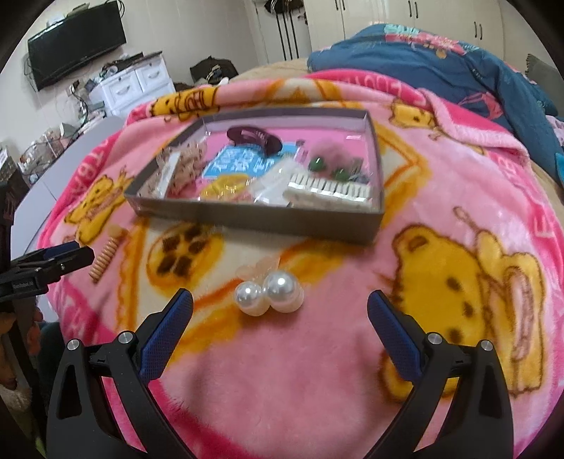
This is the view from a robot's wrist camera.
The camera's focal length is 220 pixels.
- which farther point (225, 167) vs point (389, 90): point (389, 90)
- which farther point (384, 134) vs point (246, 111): point (246, 111)
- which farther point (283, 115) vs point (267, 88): point (267, 88)
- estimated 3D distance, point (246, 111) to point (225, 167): 0.137m
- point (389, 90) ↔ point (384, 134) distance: 0.172m
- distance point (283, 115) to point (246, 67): 3.002m
